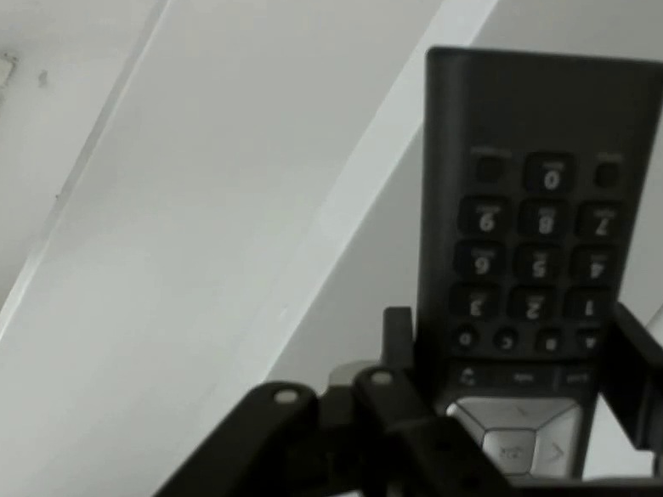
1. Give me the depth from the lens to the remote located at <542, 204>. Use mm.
Looks like 126 mm.
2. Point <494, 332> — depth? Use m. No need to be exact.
Close to 0.13 m.
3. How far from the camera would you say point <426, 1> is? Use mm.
507 mm.
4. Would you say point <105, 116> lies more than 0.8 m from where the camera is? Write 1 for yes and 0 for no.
0
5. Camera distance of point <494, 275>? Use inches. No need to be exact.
Depth: 5 in.
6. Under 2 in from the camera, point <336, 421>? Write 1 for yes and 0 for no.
0
